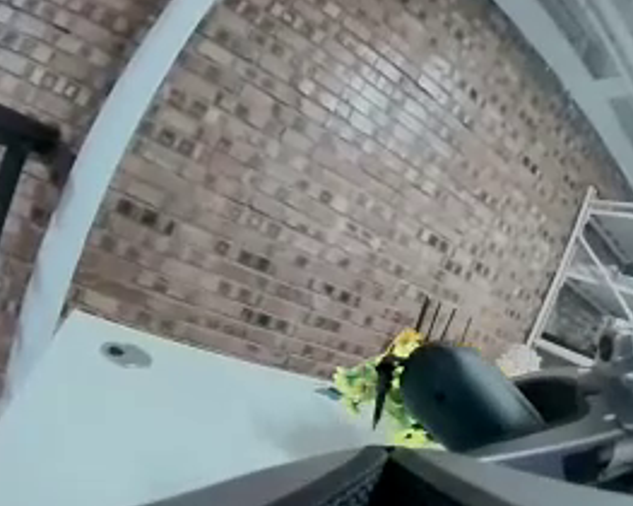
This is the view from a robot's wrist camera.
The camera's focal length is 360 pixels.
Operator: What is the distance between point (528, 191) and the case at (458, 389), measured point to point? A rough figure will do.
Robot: They're about 1783 mm apart.
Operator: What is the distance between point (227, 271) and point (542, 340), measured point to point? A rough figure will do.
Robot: They're about 1704 mm apart.
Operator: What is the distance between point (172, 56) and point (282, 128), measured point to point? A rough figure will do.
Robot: They're about 406 mm apart.
